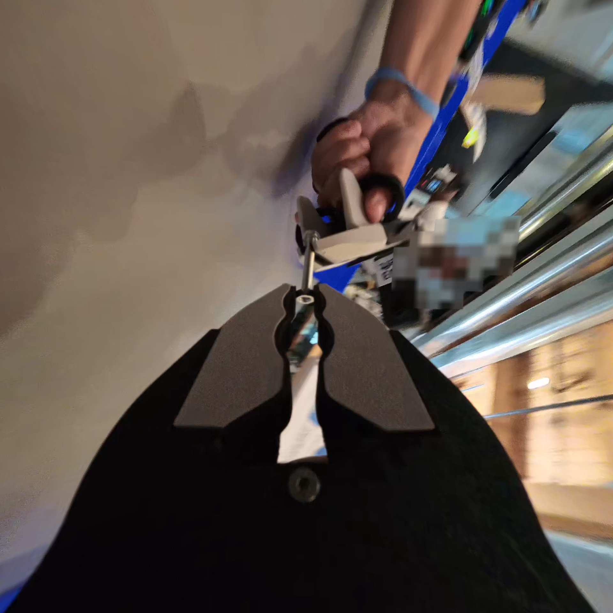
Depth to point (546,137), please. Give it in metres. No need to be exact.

2.78

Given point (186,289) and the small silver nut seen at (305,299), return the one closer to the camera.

small silver nut seen at (305,299)

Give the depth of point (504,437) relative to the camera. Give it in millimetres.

3114

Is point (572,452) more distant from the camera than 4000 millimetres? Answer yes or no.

No.

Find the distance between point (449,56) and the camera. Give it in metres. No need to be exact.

0.23

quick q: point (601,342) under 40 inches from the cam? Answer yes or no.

No.

